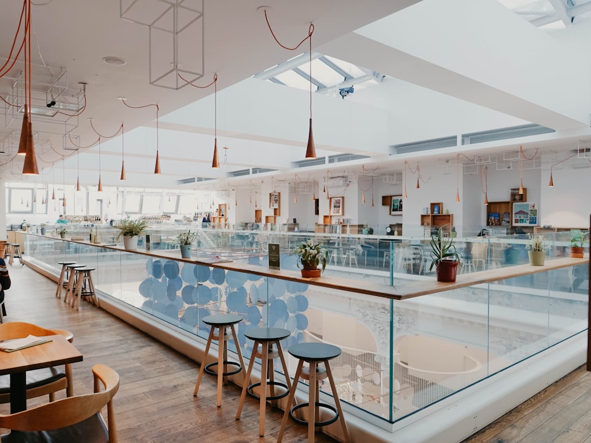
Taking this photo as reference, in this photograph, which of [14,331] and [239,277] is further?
[239,277]

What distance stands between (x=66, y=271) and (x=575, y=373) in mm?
9468

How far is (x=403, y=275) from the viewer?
11.0 feet

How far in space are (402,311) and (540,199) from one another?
38.4 ft

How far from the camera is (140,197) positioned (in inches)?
985

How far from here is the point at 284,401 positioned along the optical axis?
11.0 feet

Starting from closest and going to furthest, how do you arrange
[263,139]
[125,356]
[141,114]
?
1. [125,356]
2. [141,114]
3. [263,139]

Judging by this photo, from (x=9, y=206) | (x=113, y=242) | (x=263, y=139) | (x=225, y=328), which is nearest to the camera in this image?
(x=225, y=328)

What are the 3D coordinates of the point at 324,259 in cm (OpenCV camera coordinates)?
(23, 32, 354)

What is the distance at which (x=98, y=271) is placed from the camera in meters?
7.89

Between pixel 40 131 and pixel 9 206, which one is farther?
pixel 9 206

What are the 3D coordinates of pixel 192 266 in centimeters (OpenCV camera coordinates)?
(-117, 51, 485)

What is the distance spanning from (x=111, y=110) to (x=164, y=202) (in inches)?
818

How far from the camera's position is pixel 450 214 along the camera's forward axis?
13251mm

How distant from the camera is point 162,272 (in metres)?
5.51

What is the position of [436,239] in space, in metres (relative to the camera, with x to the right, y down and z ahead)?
(1.07, 0.13, 3.30)

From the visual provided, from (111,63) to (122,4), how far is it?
117 cm

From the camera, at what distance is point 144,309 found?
19.1ft

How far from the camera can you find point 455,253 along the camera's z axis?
3.46 meters

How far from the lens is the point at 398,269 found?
3.35m

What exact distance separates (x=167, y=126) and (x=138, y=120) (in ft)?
4.84

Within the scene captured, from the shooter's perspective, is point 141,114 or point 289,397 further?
point 141,114

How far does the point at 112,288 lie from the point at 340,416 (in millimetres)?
5492
